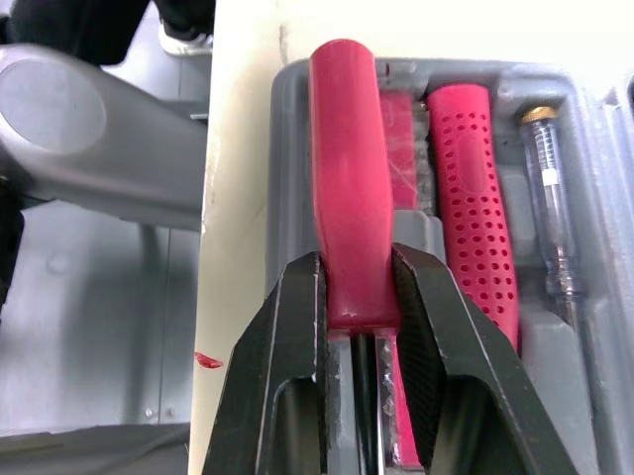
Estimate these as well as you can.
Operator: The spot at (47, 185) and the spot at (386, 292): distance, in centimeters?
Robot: about 23.7 centimeters
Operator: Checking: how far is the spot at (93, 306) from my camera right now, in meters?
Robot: about 0.867 meters
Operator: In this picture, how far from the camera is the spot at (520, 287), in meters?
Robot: about 0.130 meters
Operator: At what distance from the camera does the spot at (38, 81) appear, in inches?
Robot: about 8.8 inches
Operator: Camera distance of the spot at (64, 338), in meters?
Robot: about 0.852 meters
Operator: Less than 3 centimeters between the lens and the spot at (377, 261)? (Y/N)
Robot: N
